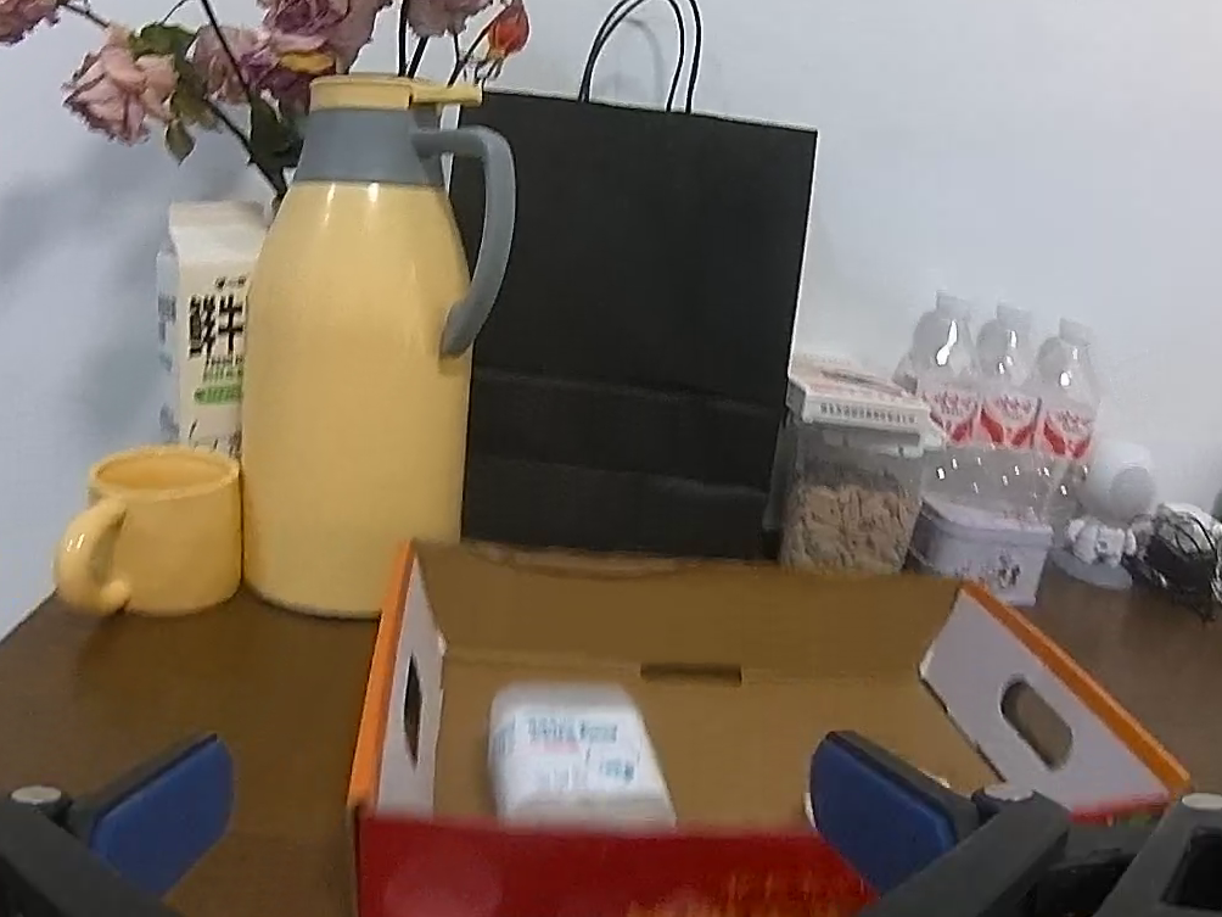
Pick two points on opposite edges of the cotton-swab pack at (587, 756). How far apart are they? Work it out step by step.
Real size ~ 6.7 cm
Endpoints: (487, 756), (656, 756)
Size in pixels = 656 - 487 = 169 px
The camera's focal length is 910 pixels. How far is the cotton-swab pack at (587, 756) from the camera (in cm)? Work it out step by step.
Depth = focal length * real size / size in pixels = 910 * 6.7 / 169 = 36.1 cm
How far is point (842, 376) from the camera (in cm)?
66.1
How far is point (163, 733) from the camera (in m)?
0.401
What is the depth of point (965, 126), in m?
0.661
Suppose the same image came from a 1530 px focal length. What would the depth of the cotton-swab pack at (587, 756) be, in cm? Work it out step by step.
Depth = focal length * real size / size in pixels = 1530 * 6.7 / 169 = 60.7 cm
